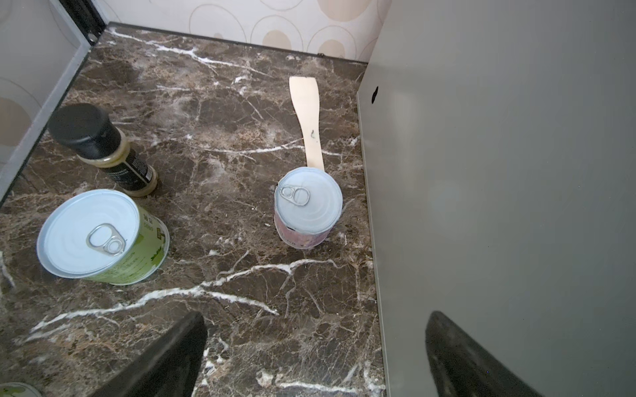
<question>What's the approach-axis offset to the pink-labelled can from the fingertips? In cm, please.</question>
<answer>around 15.8 centimeters</answer>
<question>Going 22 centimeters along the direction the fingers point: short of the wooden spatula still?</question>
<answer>yes</answer>
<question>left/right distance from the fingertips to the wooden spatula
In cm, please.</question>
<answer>left by 1.4 centimeters</answer>
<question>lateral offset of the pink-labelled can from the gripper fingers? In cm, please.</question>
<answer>left by 0.5 centimeters</answer>
